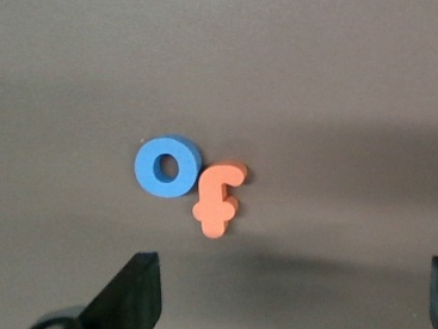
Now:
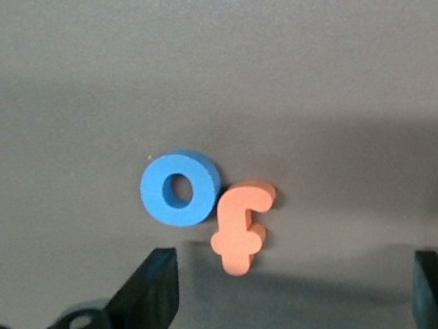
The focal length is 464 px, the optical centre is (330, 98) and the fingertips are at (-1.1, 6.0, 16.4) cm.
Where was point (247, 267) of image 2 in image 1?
[222, 231]
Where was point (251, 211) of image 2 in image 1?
[226, 185]
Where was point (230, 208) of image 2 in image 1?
[209, 183]
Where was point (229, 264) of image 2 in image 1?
[207, 229]
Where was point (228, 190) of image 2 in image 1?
[208, 168]
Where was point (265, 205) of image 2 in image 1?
[238, 181]
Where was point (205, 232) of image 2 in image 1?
[188, 202]
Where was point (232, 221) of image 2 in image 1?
[210, 194]
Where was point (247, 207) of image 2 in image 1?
[223, 182]
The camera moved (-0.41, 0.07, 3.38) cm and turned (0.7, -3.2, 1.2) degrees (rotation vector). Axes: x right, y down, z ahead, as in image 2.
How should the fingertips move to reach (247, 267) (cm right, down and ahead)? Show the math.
In image 1: (222, 231)
Lens distortion: small
Without the rotation = (222, 231) rotated by (-0.7, 3.2, -1.2) degrees = (251, 238)
Disparity in y = 238 - 267 = -29 px
Pixels from centre = 238 - 98 = 140 px
Depth = (focal length * move down - pixels from centre * move ahead) / disparity = (464 * 0.07 - 140 * 3.38) / (-29) = (32.48 - 473.2) / (-29) = -440.72 / (-29) = 15.2 cm
Right of the camera = (x - centre x) * depth / focal length = (247 - 330) * 15.2 / 464 = -2.7 cm
Down from the camera = (y - centre y) * depth / focal length = (267 - 98) * 15.2 / 464 = 5.5 cm
Offset = (right, down, depth) - fingertips = (-2.7, 5.5, 15.2) - (-1.1, 6.0, 16.4) = (-1.6, -0.5, -1.2) cm
Between the fingers? yes
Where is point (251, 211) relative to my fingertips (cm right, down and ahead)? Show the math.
In image 1: (226, 185)
Lens distortion: small
Without the rotation = (226, 185) rotated by (-0.7, 3.2, -1.2) degrees = (255, 192)
Disparity in y = 192 - 211 = -19 px
Pixels from centre = 192 - 98 = 94 px
Depth = (focal length * move down - pixels from centre * move ahead) / disparity = (464 * 0.07 - 94 * 3.38) / (-19) = (32.48 - 317.72) / (-19) = -285.24 / (-19) = 15.0 cm
Right of the camera = (x - centre x) * depth / focal length = (251 - 330) * 15.0 / 464 = -2.6 cm
Down from the camera = (y - centre y) * depth / focal length = (211 - 98) * 15.0 / 464 = 3.7 cm
Offset = (right, down, depth) - fingertips = (-2.6, 3.7, 15.0) - (-1.1, 6.0, 16.4) = (-1.5, -2.3, -1.4) cm
Between the fingers? no
